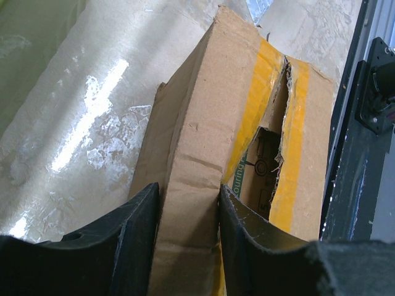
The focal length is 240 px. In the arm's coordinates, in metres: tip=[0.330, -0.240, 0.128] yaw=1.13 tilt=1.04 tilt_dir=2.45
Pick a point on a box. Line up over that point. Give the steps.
Box: at (197, 142)
Going straight down, the gripper lands at: (188, 189)
Offset right in the image ≈ -0.004 m
Offset up in the image ≈ 0.026 m
Image right, in the arm's axes = (cos(yaw), sin(yaw)) = (cos(1.13), sin(1.13)) = (0.427, 0.904)
Image up, in the arm's axes = (-sin(yaw), cos(yaw)) = (-0.904, 0.427)
Move = offset right × image right + offset up × image up = -0.004 × (0.427, 0.904) + 0.026 × (-0.904, 0.427) = (-0.025, 0.007) m
New position = tip + move = (0.330, -0.240) + (-0.025, 0.007) = (0.305, -0.233) m
Distance to move = √((-0.025)² + 0.007²) = 0.026 m
Already lined up (within 0.02 m)? 0.026 ≥ 0.02, so no
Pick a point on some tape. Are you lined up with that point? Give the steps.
Tape: at (259, 86)
Going straight down, the gripper lands at: (188, 189)
Offset right in the image ≈ 0.042 m
Offset up in the image ≈ 0.067 m
Image right, in the arm's axes = (cos(yaw), sin(yaw)) = (cos(1.13), sin(1.13)) = (0.427, 0.904)
Image up, in the arm's axes = (-sin(yaw), cos(yaw)) = (-0.904, 0.427)
Move = offset right × image right + offset up × image up = 0.042 × (0.427, 0.904) + 0.067 × (-0.904, 0.427) = (-0.043, 0.067) m
New position = tip + move = (0.330, -0.240) + (-0.043, 0.067) = (0.287, -0.173) m
Distance to move = √((-0.043)² + 0.067²) = 0.080 m
Lined up (within 0.02 m)? 0.080 ≥ 0.02, so no
